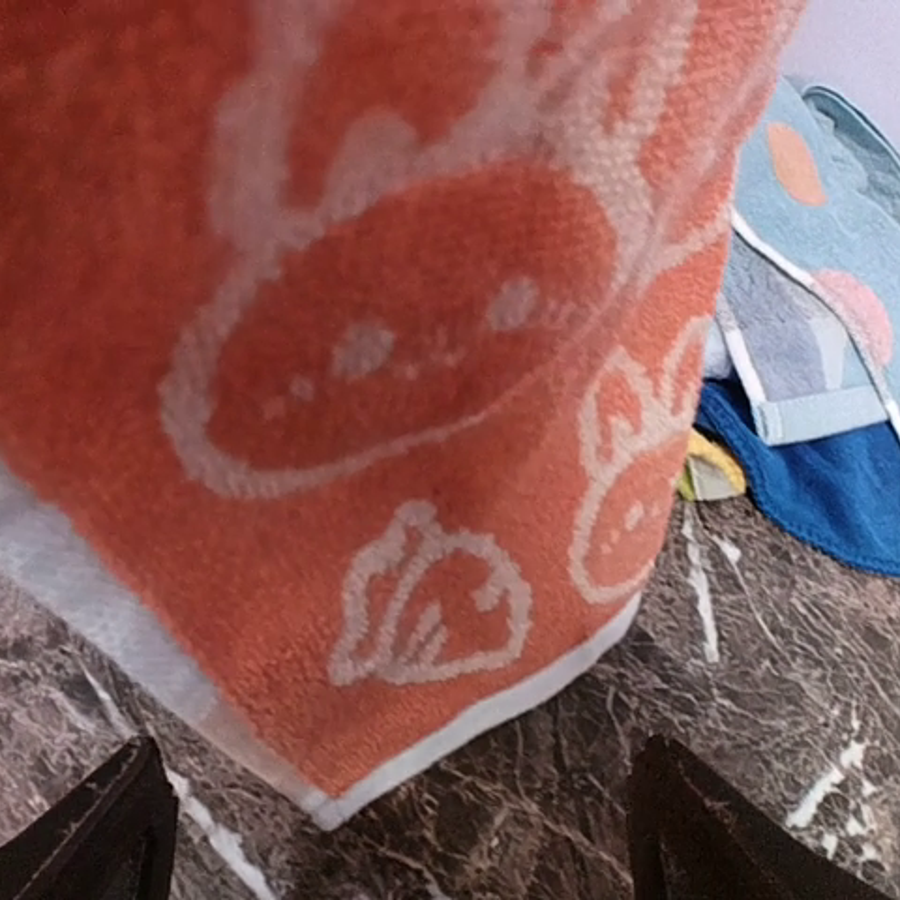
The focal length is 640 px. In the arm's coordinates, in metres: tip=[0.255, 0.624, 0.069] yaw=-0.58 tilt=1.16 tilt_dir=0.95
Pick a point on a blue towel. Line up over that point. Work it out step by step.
Blue towel: pixel (835, 492)
Spot straight below the gripper: (382, 822)
Error right in the image ≈ 0.160 m
Error up in the image ≈ 0.095 m
Image right, in the arm's axes = (cos(yaw), sin(yaw)) = (cos(-0.58), sin(-0.58)) = (0.836, -0.548)
Image up, in the arm's axes = (-sin(yaw), cos(yaw)) = (0.548, 0.836)
Move = error right × image right + error up × image up = 0.160 × (0.836, -0.548) + 0.095 × (0.548, 0.836) = (0.186, -0.008) m
Target = tip + move = (0.255, 0.624) + (0.186, -0.008) = (0.441, 0.616) m
Length of the move = √(0.186² + (-0.008)²) = 0.186 m
Lined up already (within 0.02 m)? 0.186 ≥ 0.02, so no
